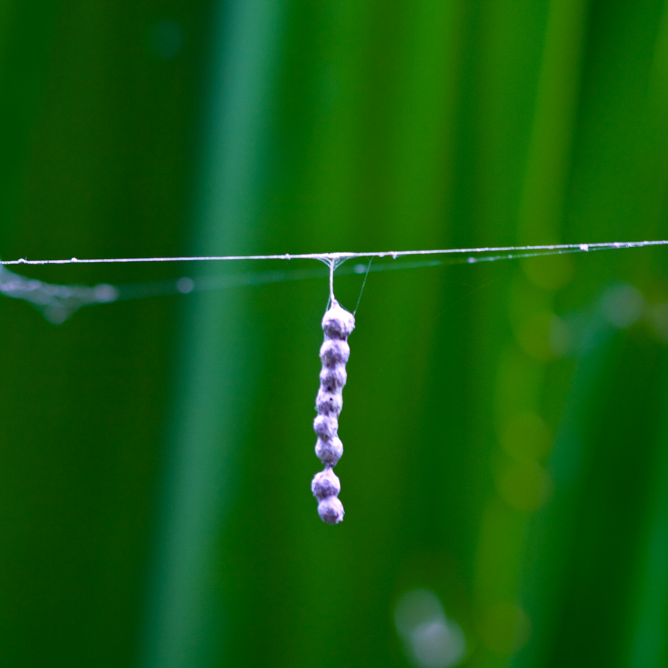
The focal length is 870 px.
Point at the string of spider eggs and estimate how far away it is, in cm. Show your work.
Pixel: (330, 404)
Edge pixels: (326, 522), (336, 261)
Size in pixels = sqrt((336 - 326)^2 + (522 - 261)^2) = 261 px
Actual size ≈ 3.5 cm
Distance = focal length * actual size / size in pixels = 870 * 3.5 / 261 = 11.7 cm
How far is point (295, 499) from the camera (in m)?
0.164
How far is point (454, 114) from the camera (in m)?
0.158
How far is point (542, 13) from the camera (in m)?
0.154
